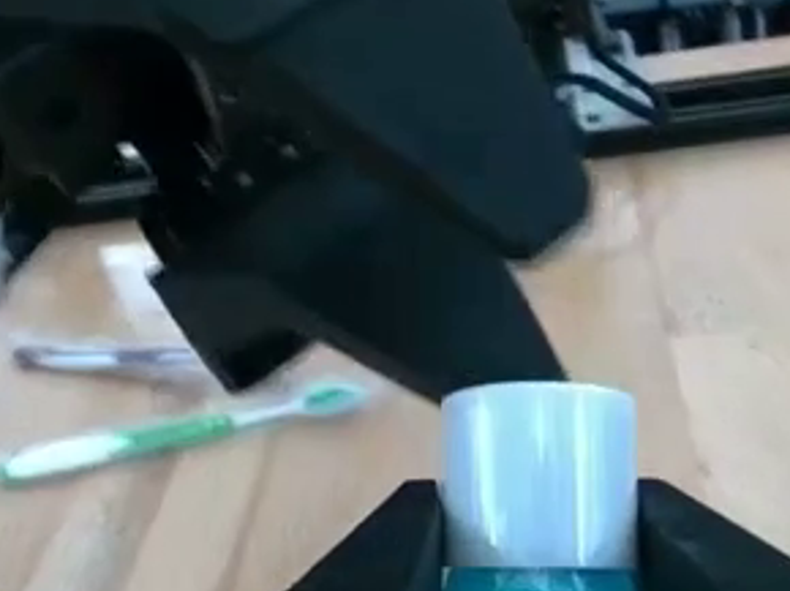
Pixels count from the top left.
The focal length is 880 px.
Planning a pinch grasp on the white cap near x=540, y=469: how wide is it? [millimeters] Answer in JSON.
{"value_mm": 21}
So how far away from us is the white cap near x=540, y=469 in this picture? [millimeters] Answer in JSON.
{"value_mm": 92}
